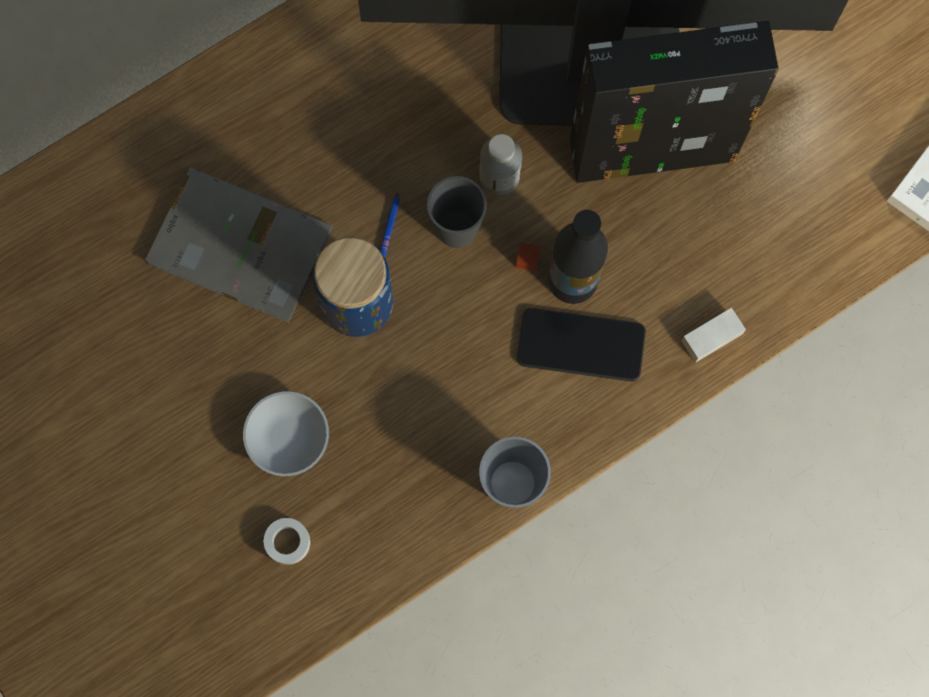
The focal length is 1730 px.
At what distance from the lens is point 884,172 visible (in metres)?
2.102

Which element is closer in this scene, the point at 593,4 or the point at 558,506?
the point at 593,4

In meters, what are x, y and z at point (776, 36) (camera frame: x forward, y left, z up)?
(2.140, -0.385, 0.385)

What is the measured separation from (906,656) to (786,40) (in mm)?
1062

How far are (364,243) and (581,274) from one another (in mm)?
245

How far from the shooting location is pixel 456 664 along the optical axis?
268.7 centimetres

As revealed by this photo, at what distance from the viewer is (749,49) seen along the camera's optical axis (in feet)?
5.963

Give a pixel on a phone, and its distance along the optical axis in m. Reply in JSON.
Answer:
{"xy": [581, 344], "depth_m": 2.044}

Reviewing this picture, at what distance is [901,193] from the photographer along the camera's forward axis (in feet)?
6.791

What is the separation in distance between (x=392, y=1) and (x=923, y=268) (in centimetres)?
123.2

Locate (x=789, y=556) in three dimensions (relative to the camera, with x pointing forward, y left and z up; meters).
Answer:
(2.727, -0.512, -0.328)

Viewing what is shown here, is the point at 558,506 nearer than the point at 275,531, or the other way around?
the point at 275,531

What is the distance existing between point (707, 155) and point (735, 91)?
20.9 centimetres

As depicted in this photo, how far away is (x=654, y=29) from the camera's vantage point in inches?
83.90

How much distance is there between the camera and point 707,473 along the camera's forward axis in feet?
9.041

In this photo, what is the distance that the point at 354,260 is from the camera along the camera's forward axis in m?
1.926

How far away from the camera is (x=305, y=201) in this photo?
2.090 m

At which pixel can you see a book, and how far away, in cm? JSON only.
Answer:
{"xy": [239, 244], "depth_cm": 206.7}

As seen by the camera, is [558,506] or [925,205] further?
[558,506]
